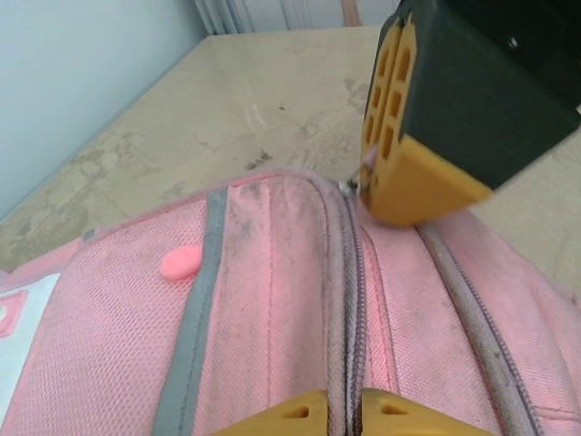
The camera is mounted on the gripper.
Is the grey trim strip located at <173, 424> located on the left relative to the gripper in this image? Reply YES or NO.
YES

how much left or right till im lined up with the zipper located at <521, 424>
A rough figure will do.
Approximately 4 centimeters to the right.

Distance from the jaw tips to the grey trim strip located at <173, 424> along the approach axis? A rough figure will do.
1 centimeter forward.

